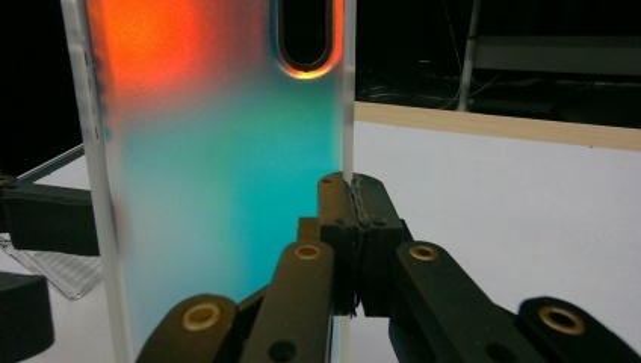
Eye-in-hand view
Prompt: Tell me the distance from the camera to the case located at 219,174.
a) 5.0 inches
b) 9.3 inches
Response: a)

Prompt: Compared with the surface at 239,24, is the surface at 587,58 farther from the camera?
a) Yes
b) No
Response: a)

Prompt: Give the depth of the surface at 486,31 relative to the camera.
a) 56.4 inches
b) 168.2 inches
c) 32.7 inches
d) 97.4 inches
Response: a)

